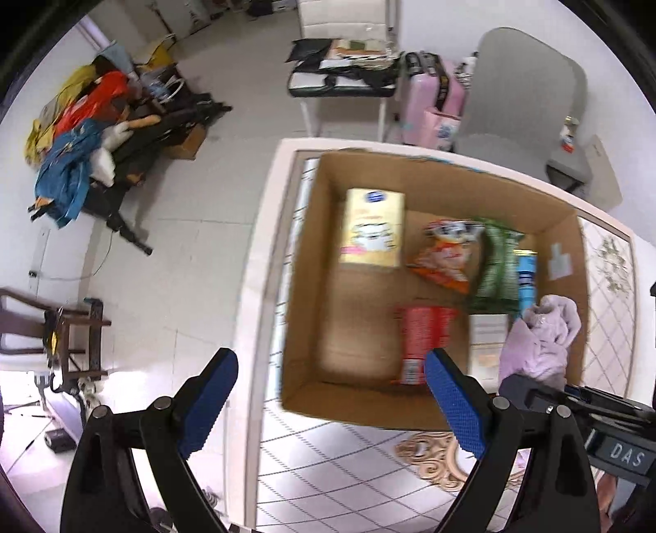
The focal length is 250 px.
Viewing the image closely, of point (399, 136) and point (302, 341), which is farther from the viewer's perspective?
point (399, 136)

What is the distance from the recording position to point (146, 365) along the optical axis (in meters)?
1.103

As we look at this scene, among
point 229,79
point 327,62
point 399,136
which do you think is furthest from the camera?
point 229,79

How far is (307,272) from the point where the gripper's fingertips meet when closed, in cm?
13.2

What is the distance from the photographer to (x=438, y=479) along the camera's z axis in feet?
0.855

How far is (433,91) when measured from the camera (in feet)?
2.319

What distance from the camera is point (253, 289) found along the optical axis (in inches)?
13.46

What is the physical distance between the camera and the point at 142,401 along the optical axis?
3.502 feet

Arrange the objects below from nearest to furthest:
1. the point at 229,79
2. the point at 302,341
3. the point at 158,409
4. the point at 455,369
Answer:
the point at 158,409, the point at 455,369, the point at 302,341, the point at 229,79

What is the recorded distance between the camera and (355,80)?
0.763 m

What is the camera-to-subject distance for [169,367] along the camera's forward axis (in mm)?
1087

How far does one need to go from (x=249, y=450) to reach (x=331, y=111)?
5.212 ft

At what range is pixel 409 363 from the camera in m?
0.264

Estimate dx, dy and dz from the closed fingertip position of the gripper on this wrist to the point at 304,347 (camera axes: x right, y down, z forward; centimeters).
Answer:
(-2.8, 4.1, 14.2)

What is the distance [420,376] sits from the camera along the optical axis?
26.0 cm

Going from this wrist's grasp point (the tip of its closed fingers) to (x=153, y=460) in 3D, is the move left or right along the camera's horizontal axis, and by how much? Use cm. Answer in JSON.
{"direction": "left", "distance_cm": 4.8}

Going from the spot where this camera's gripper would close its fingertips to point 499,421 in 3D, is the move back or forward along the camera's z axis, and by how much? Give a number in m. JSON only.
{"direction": "back", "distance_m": 0.071}

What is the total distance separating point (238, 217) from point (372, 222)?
106.5cm

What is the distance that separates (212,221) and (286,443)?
3.898ft

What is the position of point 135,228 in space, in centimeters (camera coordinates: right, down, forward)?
(-128.8, -33.7, 128.0)

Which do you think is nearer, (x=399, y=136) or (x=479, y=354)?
(x=479, y=354)

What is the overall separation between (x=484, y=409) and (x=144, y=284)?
1605mm

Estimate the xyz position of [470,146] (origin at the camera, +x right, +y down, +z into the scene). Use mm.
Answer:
(473, -444, 664)

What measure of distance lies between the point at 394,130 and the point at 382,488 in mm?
1489

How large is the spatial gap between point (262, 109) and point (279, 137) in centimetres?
33.9

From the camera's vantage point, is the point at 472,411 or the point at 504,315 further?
the point at 504,315

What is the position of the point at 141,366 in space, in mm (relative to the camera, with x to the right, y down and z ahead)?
(-1106, 516, 1105)
